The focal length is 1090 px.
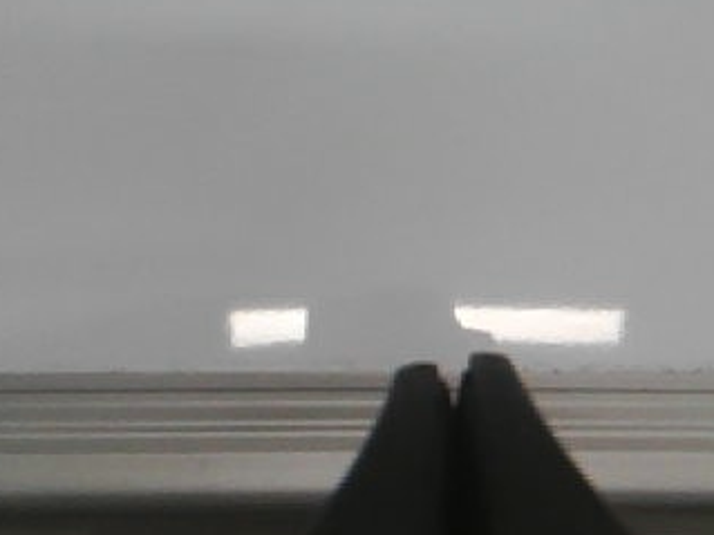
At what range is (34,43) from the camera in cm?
18.3

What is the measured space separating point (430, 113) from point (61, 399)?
7.5cm

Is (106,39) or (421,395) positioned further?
(106,39)

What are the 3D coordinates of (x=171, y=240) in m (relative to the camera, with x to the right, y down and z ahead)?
(-0.030, -0.005, 0.182)

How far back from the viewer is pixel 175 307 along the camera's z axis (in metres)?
0.183

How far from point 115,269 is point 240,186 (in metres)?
0.024

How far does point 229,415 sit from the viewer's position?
183 millimetres

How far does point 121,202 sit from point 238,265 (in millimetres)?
21

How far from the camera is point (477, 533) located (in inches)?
3.44

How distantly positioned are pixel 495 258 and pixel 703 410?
4.2 cm

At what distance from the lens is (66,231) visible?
18.2cm

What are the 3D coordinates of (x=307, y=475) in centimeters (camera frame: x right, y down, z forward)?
(-0.8, 3.3, 18.1)

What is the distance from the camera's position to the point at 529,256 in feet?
0.596

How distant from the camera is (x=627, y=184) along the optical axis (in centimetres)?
18.2

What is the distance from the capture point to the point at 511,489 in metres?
0.088

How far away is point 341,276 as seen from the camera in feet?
0.598

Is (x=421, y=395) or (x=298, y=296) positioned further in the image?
(x=298, y=296)

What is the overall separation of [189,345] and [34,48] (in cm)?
5.5

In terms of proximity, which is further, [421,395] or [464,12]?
[464,12]

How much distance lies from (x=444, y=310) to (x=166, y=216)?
0.157 ft

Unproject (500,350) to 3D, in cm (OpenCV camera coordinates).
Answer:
(2.4, 1.4, 18.4)
